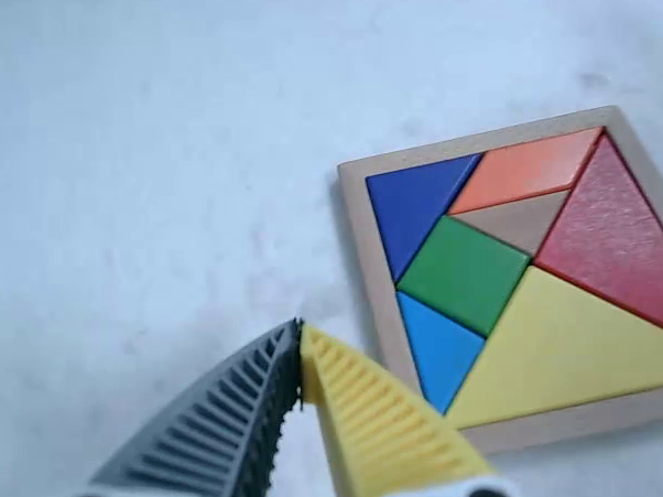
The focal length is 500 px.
<question>hey which is further back, the spot at (556, 233) or the spot at (37, 252)</question>
<answer>spot at (37, 252)</answer>
<question>Which of the spot at (399, 468) and the red triangle at (620, 233) is at the front, depth-wise?</question>
<answer>spot at (399, 468)</answer>
<question>how about the spot at (62, 295), is it farther than 11 inches from the camera
(yes/no)</question>
<answer>No.</answer>
<question>What's the depth of the yellow triangle at (573, 349) in this frame in inches? Just the number.</question>
<answer>6.6</answer>
<question>From where this photo was taken, how far away is the spot at (192, 295) in inches? Just the number.</question>
<answer>7.6</answer>
<question>how far away is the spot at (491, 119) from the camera in this shot
Use inches. Just the number.</question>
<answer>8.6</answer>
